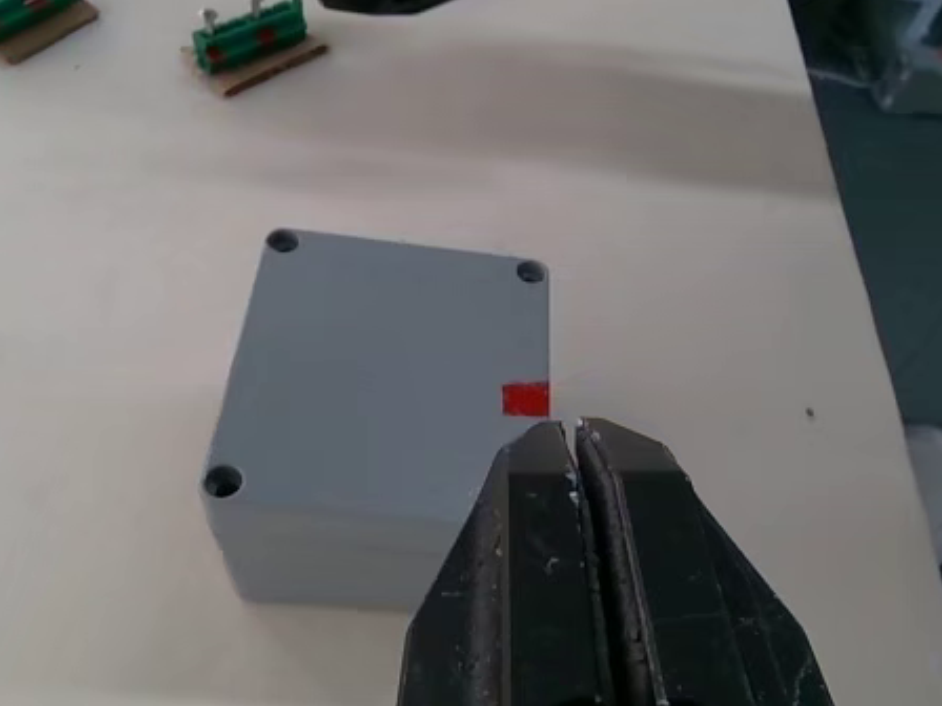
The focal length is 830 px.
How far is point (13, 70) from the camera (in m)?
0.307
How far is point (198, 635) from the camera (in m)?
0.202
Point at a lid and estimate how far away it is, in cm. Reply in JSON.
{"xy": [396, 351], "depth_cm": 18.5}
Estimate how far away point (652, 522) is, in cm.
7.1
